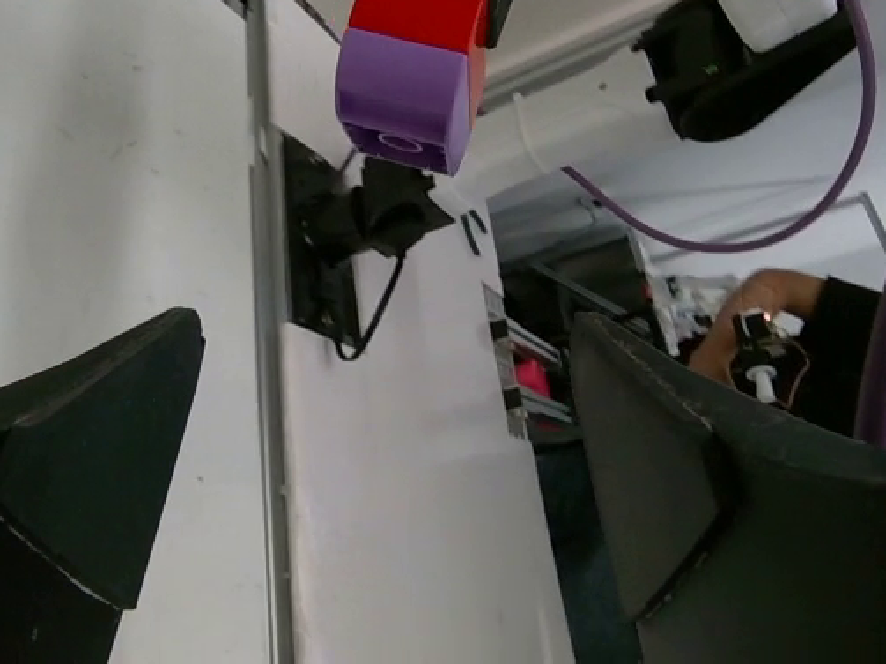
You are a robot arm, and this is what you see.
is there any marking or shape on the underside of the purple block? yes, there's a round ring shape on its underside.
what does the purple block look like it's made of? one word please plastic
If the end effector travels 3.2 centimetres straight along where it's pointed, does it stop short of the spot at (411, 59)? Yes.
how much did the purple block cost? can't tell from the photo
